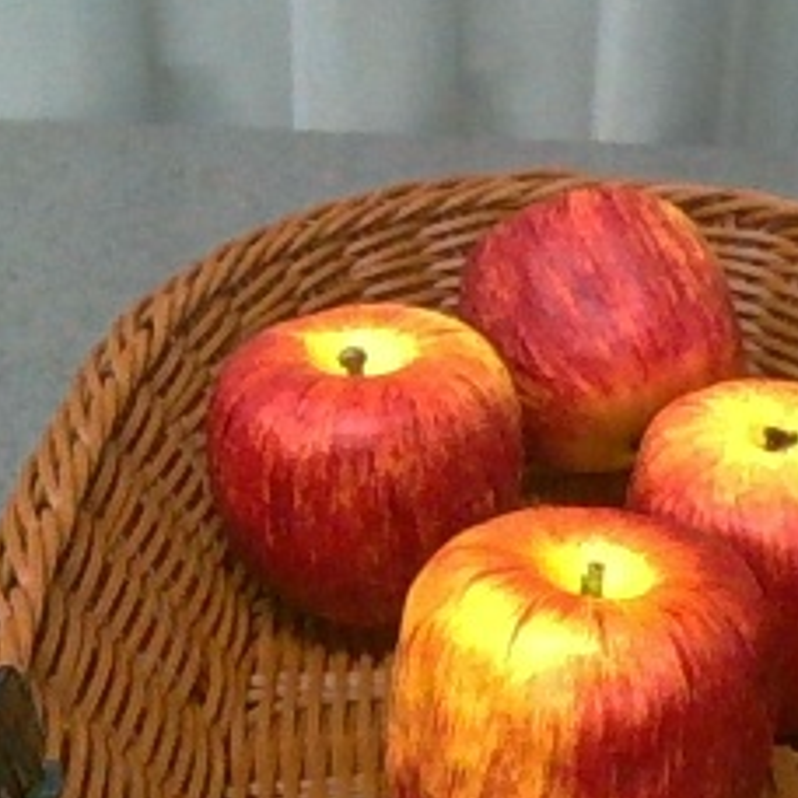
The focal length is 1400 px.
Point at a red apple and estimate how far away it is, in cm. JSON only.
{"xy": [362, 425], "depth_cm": 29.1}
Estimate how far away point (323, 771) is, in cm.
28.7
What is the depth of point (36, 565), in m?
0.255
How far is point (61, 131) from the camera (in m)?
0.654
